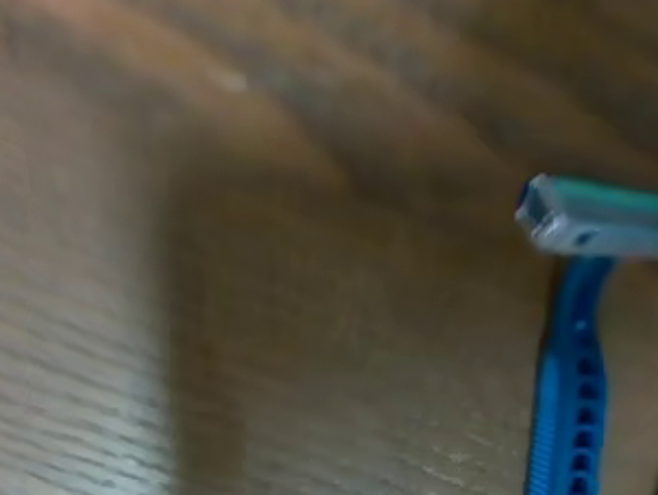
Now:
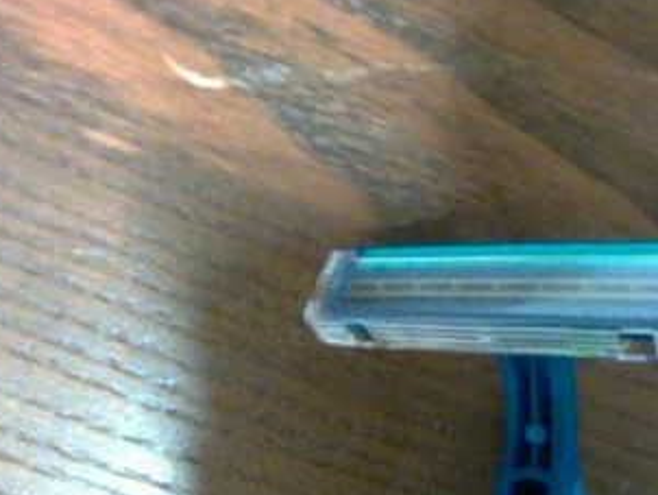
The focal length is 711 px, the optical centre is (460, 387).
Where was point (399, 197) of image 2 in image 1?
[365, 163]
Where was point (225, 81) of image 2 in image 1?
[246, 86]
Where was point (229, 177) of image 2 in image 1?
[249, 149]
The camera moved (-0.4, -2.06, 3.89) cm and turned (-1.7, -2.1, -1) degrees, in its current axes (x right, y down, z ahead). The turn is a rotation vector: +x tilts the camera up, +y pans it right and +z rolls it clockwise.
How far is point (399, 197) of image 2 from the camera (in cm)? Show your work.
Match in image 1: (365, 163)
Lens distortion: small
Corrected for the turn = (365, 163) rotated by (1.7, 2.1, 1) degrees = (395, 139)
Shift in y = 139 - 197 = -58 px
Pixels from centre = 139 - 387 = -248 px
Depth = (focal length * move down - pixels from centre * move ahead) / shift = (711 * (-2.06) - (-248) * 3.89) / (-58) = (-1464.66 - (-964.72)) / (-58) = -499.94 / (-58) = 8.6 cm
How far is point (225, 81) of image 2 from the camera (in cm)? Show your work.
Match in image 1: (246, 86)
Lens distortion: small
Corrected for the turn = (246, 86) rotated by (1.7, 2.1, 1) degrees = (277, 61)
Shift in x = 277 - 225 = 52 px
Pixels from centre = 277 - 460 = -183 px
Depth = (focal length * move right - pixels from centre * move ahead) / shift = (711 * (-0.4) - (-183) * 3.89) / 52 = (-284.4 - (-711.87)) / 52 = 427.47 / 52 = 8.2 cm
